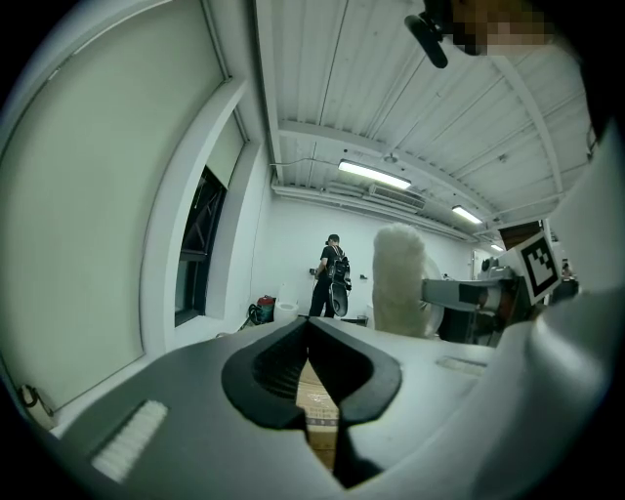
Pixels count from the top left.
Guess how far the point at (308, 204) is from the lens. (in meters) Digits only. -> 3.17
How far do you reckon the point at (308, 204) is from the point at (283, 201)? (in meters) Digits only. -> 0.54
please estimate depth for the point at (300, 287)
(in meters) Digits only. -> 2.96
